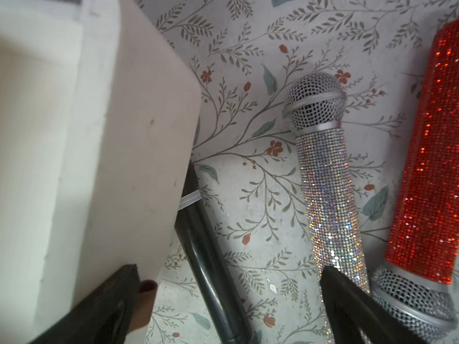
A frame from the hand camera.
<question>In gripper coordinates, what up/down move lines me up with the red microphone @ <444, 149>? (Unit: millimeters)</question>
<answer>33 up</answer>
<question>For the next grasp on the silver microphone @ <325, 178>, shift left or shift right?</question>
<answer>right</answer>
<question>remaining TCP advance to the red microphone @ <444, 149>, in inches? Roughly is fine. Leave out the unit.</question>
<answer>3</answer>
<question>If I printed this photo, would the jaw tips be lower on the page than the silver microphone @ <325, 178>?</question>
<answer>yes</answer>
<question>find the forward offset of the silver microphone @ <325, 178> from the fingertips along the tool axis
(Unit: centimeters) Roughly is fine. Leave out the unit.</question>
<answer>8</answer>
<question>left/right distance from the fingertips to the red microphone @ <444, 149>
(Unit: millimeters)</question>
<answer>166 right</answer>
